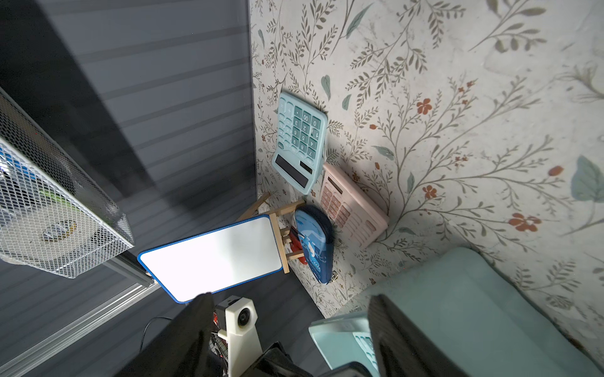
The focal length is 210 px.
From the fingertips, how would one move along the gripper's axes to arrive at the light blue calculator seen at (303, 122) (centimetres)? A rough figure will do. Tell me briefly.

The move is 1 cm right, 2 cm up and 30 cm forward.

How far back from the lens is the pink calculator seen at (353, 211) (centimetres)? A rough figure will do. Tell me briefly.

The depth is 33 cm.

left or right of the jaws: the pink calculator seen at (353, 211)
Tell me briefly.

Should be right.

